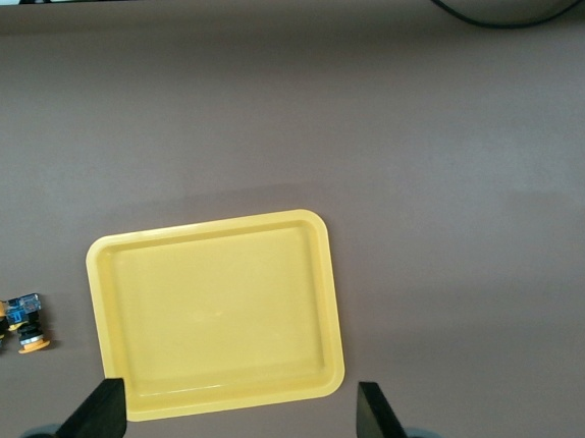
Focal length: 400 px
the yellow tray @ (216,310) lateral position vs fingertips ... left by 0.065 m
jaw tips to the yellow tray forward along the gripper's axis ... 0.400 m
